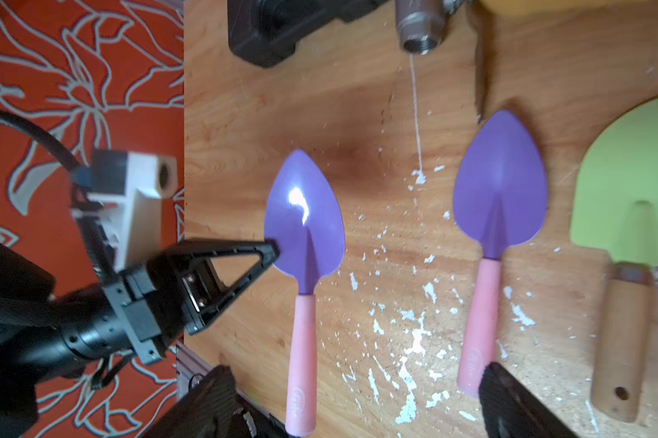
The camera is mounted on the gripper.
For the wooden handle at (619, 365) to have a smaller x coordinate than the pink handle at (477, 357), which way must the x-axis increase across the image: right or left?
Left

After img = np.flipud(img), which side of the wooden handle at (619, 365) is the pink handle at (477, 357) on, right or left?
Left

